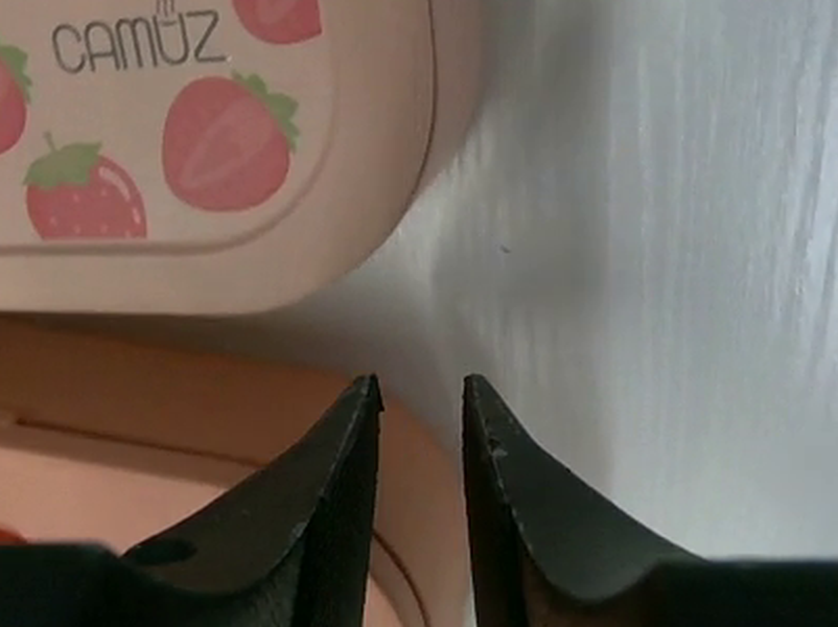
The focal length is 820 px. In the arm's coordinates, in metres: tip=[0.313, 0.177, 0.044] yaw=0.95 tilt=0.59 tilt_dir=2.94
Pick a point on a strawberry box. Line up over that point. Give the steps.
Strawberry box: at (118, 30)
Spot straight below the gripper: (454, 326)
Offset right in the image ≈ -0.039 m
Offset up in the image ≈ 0.063 m
Image right, in the arm's axes = (cos(yaw), sin(yaw)) = (cos(0.95), sin(0.95)) = (0.582, 0.813)
Image up, in the arm's axes = (-sin(yaw), cos(yaw)) = (-0.813, 0.582)
Move = offset right · image right + offset up · image up = -0.039 · (0.582, 0.813) + 0.063 · (-0.813, 0.582) = (-0.074, 0.005) m
New position = tip + move = (0.313, 0.177) + (-0.074, 0.005) = (0.239, 0.182) m
Distance to move = √((-0.074)² + 0.005²) = 0.074 m
Lined up already (within 0.02 m)? 0.074 ≥ 0.02, so no
